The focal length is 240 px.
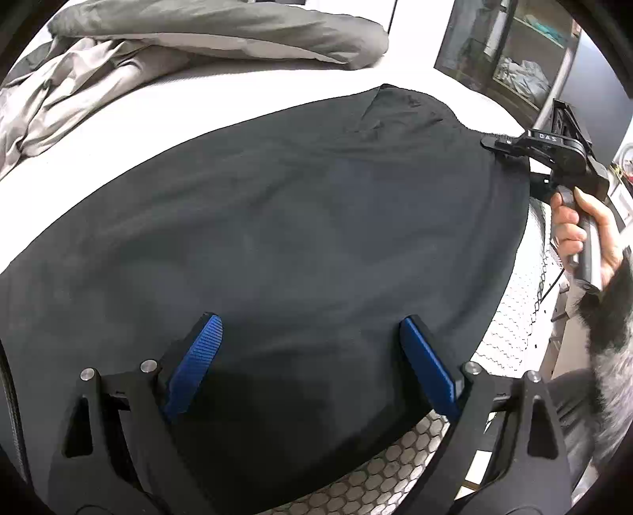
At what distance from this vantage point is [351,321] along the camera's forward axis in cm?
13.7

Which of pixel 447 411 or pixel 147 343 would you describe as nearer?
pixel 447 411

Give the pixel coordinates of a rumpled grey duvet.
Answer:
(166, 52)

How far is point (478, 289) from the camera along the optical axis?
155 mm

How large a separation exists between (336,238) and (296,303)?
0.055 metres

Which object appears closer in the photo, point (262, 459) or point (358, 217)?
point (262, 459)

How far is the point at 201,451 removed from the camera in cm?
8.9

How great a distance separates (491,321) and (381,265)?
0.097m

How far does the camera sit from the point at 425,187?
20.8 centimetres

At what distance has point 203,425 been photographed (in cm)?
9.9

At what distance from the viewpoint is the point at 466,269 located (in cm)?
16.6

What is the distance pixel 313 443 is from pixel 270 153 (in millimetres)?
220

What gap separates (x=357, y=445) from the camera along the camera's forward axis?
0.098 m

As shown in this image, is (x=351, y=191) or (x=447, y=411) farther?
(x=351, y=191)

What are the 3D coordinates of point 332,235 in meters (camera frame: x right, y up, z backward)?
(0.014, 0.012, -0.169)

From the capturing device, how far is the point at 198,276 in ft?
0.471

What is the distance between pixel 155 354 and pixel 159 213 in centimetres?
10.6

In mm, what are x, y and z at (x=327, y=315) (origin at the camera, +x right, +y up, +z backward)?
(9, -35, -138)

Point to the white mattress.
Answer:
(118, 131)
